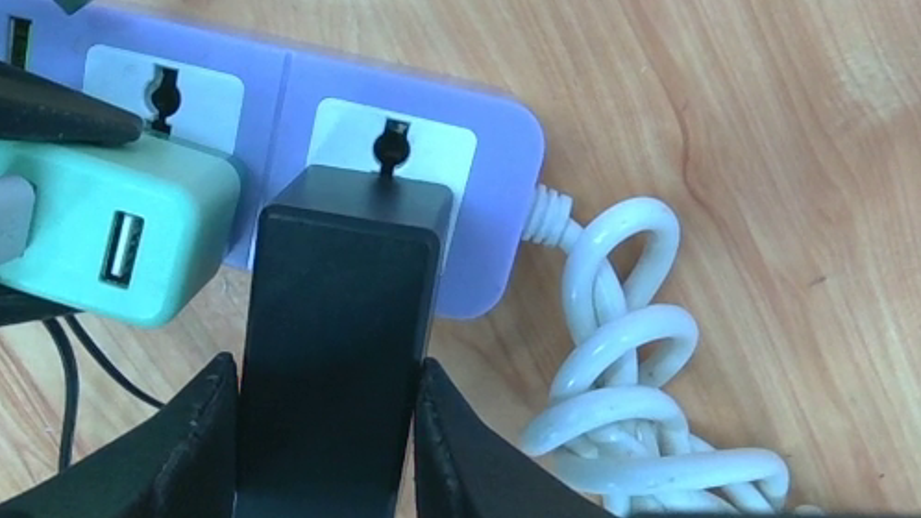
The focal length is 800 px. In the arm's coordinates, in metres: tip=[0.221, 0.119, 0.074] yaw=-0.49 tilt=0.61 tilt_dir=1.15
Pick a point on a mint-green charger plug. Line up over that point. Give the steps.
Mint-green charger plug: at (134, 204)
Where the gripper would land: (327, 373)
Gap right in the image ≈ -0.029 m
Gap up in the image ≈ 0.035 m
Image right, in the arm's axes = (cos(yaw), sin(yaw)) = (cos(-0.49), sin(-0.49)) = (0.882, -0.471)
Image up, in the arm's axes = (-sin(yaw), cos(yaw)) = (0.471, 0.882)
Move = gap right × image right + gap up × image up = -0.029 × (0.882, -0.471) + 0.035 × (0.471, 0.882) = (-0.009, 0.045) m
Target = tip + move = (0.221, 0.119) + (-0.009, 0.045) = (0.212, 0.164) m
Length of the move = √((-0.009)² + 0.045²) = 0.046 m
Lined up already (within 0.02 m)? 0.046 ≥ 0.02, so no
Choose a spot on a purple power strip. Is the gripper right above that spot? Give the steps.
Purple power strip: at (293, 78)
Where the gripper would land: (327, 373)
Gap right in the image ≈ -0.008 m
Gap up in the image ≈ 0.053 m
Image right, in the arm's axes = (cos(yaw), sin(yaw)) = (cos(-0.49), sin(-0.49)) = (0.882, -0.471)
Image up, in the arm's axes = (-sin(yaw), cos(yaw)) = (0.471, 0.882)
Move = gap right × image right + gap up × image up = -0.008 × (0.882, -0.471) + 0.053 × (0.471, 0.882) = (0.018, 0.051) m
Target = tip + move = (0.221, 0.119) + (0.018, 0.051) = (0.239, 0.170) m
Length of the move = √(0.018² + 0.051²) = 0.054 m
Lined up (within 0.02 m)? 0.054 ≥ 0.02, so no
